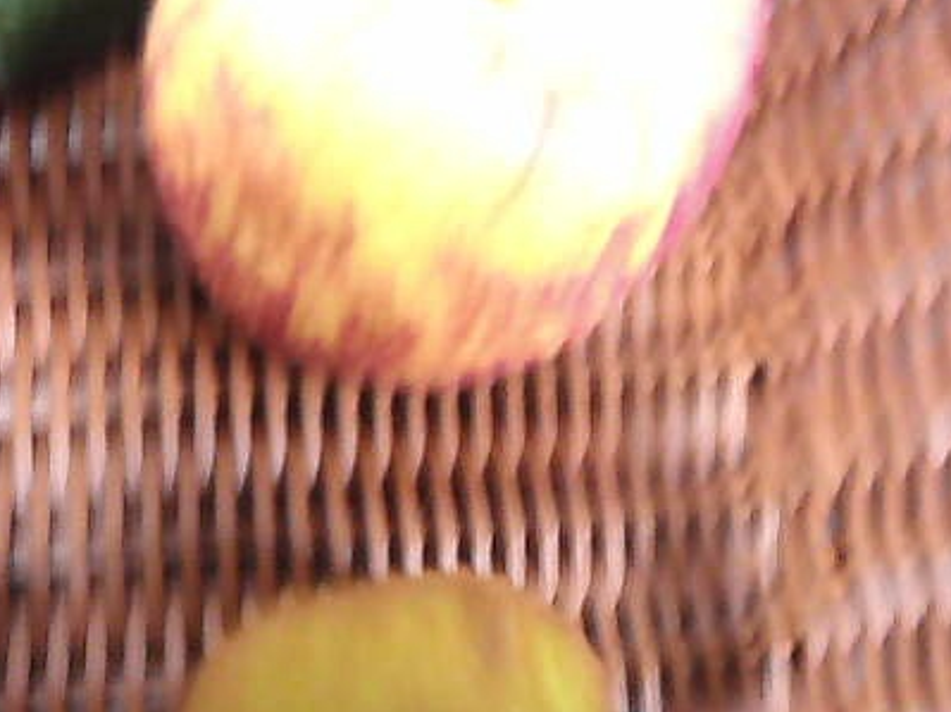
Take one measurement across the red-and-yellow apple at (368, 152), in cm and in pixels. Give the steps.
Actual size ≈ 6.5 cm
Opposite edges: (148, 152), (730, 152)
Size in pixels = 730 - 148 = 582 px
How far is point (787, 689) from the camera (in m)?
0.163
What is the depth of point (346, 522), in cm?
16.0
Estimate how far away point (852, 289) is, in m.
0.159
